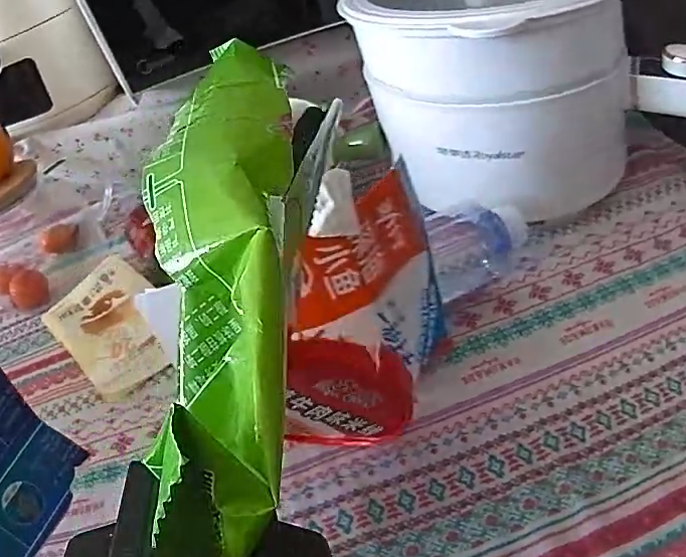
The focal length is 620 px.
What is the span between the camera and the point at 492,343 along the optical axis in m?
0.400

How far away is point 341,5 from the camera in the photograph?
0.461 m

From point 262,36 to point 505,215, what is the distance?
1.081 ft

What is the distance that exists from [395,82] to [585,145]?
14.9 centimetres

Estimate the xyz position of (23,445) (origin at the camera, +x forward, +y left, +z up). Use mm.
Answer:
(271, 157, -84)

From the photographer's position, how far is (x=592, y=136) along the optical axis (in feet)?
1.412

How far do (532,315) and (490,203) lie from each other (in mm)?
97

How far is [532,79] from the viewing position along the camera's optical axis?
392mm

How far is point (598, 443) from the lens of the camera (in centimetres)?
32.2

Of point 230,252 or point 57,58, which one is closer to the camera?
point 230,252

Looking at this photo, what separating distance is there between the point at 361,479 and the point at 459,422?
6.7cm

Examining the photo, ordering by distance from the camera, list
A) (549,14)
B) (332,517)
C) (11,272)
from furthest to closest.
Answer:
(11,272)
(549,14)
(332,517)

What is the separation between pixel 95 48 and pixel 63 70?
0.052 meters

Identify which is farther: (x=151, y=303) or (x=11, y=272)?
(x=11, y=272)

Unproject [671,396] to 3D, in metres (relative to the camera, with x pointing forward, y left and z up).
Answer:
(0.331, -0.202, -0.065)

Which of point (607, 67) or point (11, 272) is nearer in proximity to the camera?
point (607, 67)

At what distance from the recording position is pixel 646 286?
405 mm

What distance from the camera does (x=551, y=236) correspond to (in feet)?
1.539

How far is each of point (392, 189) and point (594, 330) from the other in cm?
16.7

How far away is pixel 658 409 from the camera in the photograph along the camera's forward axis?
32.8 centimetres

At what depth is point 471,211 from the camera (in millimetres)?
472

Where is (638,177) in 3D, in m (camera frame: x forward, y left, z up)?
(0.500, -0.265, 0.090)

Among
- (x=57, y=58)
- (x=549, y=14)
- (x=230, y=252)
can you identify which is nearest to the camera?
(x=230, y=252)
